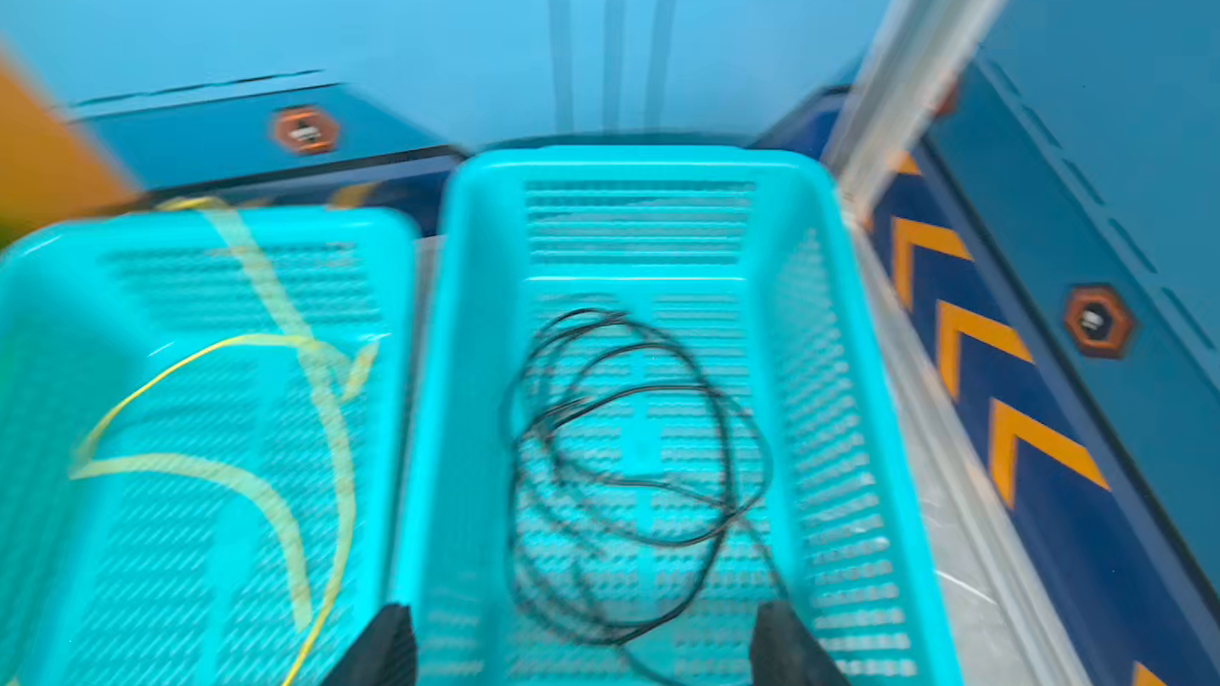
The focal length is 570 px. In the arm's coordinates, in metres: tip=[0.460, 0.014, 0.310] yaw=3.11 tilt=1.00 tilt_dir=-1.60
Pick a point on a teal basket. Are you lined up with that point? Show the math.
Teal basket: at (693, 238)
Where the gripper would land if it went straight down: (596, 666)
Offset right in the picture ~ 0.073 m
Offset up in the picture ~ 0.275 m
Picture right, in the arm's axes = (cos(yaw), sin(yaw)) = (cos(3.11), sin(3.11)) = (-1.000, 0.032)
Picture up, in the arm's axes = (-sin(yaw), cos(yaw)) = (-0.032, -1.000)
Move = offset right * picture right + offset up * picture up = 0.073 * (-1.000, 0.032) + 0.275 * (-0.032, -1.000) = (-0.082, -0.273) m
Goal = tip + move = (0.460, 0.014) + (-0.082, -0.273) = (0.378, -0.259) m
Distance to move = sqrt((-0.082)**2 + (-0.273)**2) = 0.285 m
Lined up (within 0.02 m)? 0.285 >= 0.02, so no
